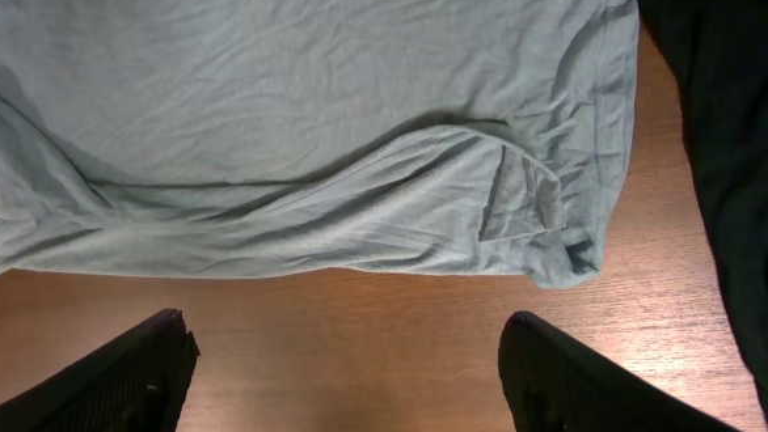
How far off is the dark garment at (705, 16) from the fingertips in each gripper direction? 25.2 centimeters right, then 7.6 centimeters up, then 25.8 centimeters forward
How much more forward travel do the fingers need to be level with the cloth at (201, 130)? 32.9 centimeters
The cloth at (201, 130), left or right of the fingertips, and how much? 13.9 centimeters left
